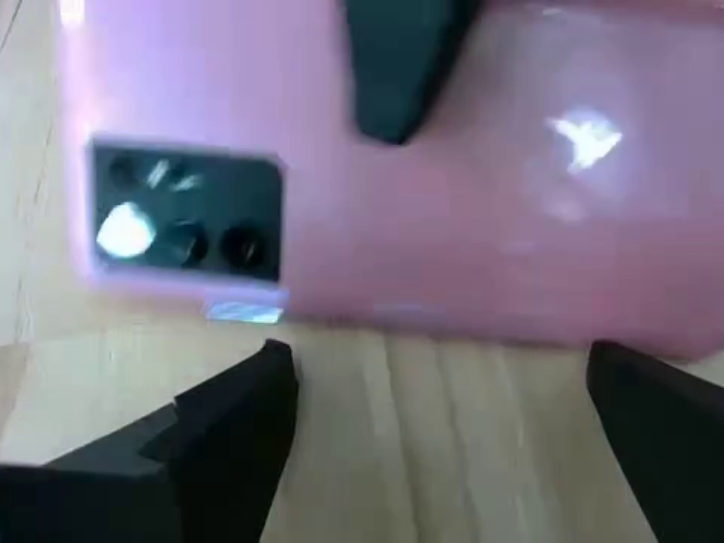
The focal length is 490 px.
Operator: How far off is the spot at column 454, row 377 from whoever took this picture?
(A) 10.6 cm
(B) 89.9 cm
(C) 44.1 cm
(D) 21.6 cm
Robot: A
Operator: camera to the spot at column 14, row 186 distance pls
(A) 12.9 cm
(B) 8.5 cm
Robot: A
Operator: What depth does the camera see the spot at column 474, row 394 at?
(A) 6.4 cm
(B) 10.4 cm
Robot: B
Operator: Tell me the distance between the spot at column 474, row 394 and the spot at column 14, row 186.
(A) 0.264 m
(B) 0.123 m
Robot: B
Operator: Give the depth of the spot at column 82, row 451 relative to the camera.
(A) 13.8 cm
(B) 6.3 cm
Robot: B
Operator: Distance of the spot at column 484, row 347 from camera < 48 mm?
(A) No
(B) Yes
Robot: A
